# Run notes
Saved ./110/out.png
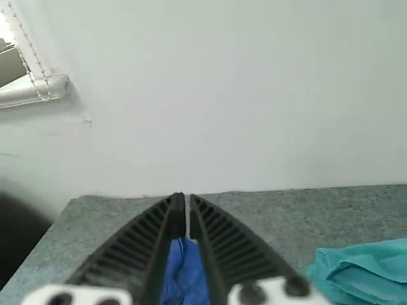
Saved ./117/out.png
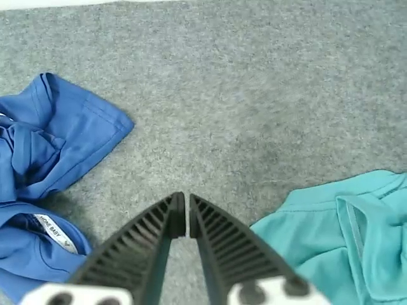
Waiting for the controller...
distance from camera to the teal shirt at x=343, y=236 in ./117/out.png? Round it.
Depth: 27 centimetres.
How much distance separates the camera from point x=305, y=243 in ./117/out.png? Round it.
It's about 27 centimetres away.
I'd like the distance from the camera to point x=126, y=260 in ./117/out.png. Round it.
Depth: 9 centimetres.
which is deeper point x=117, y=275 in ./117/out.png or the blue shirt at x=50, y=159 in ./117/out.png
The blue shirt at x=50, y=159 in ./117/out.png is the more distant one.
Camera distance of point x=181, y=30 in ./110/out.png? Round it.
It's about 43 centimetres away.
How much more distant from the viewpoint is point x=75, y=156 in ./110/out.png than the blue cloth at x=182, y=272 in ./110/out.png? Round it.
The gap is 17 centimetres.
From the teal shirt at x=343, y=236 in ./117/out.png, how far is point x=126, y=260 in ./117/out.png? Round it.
About 24 centimetres, straight-line.
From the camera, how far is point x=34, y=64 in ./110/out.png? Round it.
It's about 47 centimetres away.
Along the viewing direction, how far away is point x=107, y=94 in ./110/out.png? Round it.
Roughly 50 centimetres from the viewpoint.
